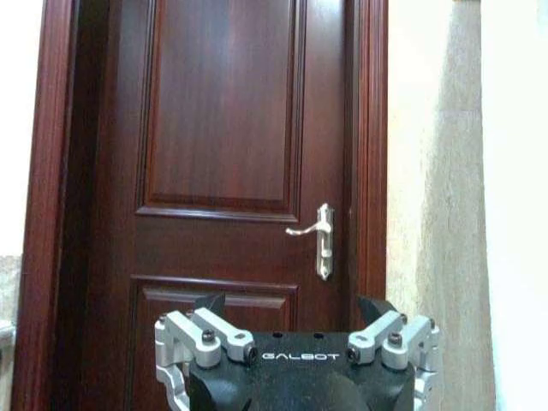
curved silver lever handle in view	true
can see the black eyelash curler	false
